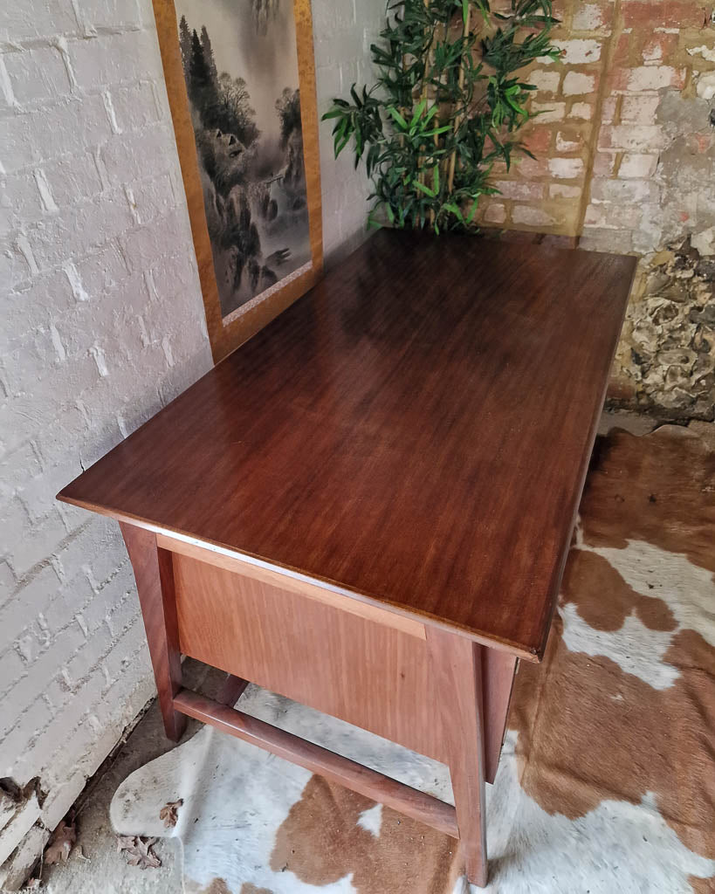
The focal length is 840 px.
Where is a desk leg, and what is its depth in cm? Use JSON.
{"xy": [464, 739], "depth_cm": 151.1}
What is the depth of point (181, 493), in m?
1.548
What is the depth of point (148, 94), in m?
1.644
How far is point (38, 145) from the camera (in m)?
1.451
